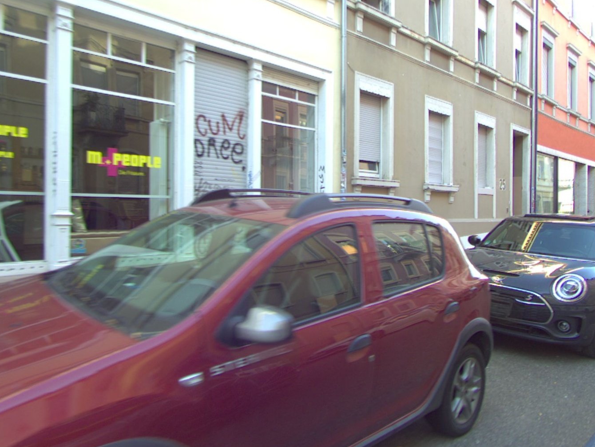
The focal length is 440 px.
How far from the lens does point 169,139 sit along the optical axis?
629 cm

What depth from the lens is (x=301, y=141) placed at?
844 cm

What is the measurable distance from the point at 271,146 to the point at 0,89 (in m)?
5.55

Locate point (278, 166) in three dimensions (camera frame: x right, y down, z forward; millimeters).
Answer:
(-409, -1124, 9035)

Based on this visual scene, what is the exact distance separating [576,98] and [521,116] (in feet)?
20.6

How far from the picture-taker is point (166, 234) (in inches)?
97.0

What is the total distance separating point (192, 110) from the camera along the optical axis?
6.05 meters

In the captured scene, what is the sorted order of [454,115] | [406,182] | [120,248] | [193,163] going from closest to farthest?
[120,248] → [193,163] → [406,182] → [454,115]

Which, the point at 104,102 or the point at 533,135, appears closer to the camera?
the point at 104,102

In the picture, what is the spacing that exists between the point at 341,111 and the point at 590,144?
52.6ft

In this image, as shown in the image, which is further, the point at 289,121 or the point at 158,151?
the point at 289,121

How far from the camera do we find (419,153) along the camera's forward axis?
33.2 ft

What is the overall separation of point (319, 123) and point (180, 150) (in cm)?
297

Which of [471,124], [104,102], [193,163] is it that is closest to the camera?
[193,163]

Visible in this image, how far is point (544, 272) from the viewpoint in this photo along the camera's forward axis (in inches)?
199

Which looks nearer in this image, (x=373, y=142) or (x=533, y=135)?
(x=373, y=142)

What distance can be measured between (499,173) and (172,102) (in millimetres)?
10249

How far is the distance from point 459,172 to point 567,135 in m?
8.62

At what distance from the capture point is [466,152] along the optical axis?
11.6 metres

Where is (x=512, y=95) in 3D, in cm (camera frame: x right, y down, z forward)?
(638, -368, 1364)

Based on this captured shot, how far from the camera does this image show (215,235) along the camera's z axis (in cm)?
224

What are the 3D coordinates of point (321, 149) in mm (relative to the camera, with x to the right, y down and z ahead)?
(427, -1299, 8109)

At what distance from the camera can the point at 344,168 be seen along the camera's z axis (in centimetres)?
814
